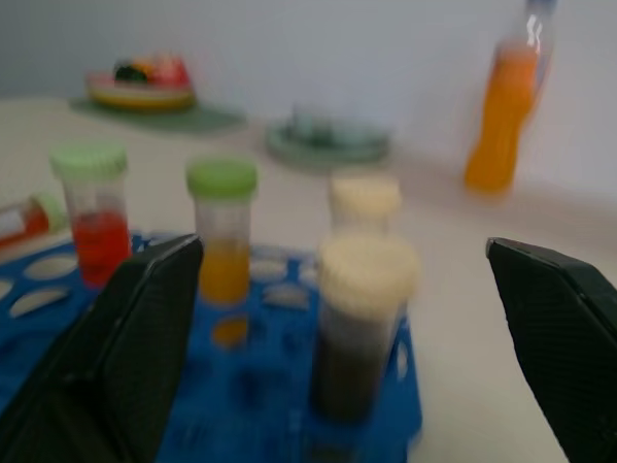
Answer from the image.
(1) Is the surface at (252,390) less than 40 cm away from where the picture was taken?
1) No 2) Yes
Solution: 2
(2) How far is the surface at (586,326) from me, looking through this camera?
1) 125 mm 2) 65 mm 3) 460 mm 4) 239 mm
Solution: 2
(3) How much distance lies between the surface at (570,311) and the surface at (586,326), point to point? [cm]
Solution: 0.4 cm
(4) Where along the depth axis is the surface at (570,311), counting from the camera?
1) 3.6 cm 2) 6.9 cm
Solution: 2
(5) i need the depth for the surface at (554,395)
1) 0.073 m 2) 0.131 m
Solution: 1
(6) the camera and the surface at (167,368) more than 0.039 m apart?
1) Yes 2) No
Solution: 1
